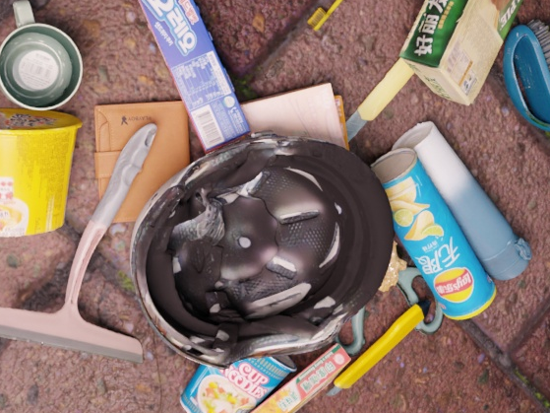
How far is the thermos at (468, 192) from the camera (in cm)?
110.5
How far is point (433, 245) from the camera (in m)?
1.03
